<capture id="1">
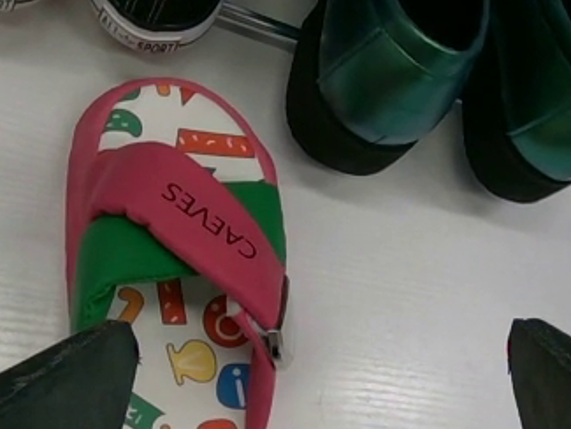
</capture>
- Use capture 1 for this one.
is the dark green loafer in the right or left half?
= right
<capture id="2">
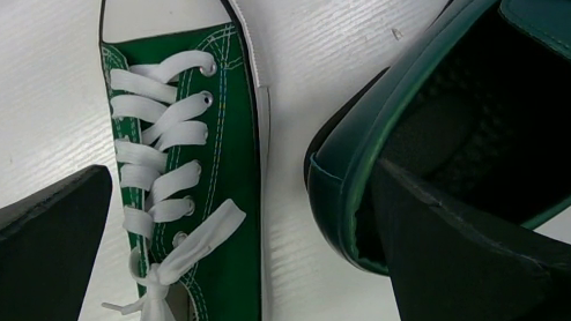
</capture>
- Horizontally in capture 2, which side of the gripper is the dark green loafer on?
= right
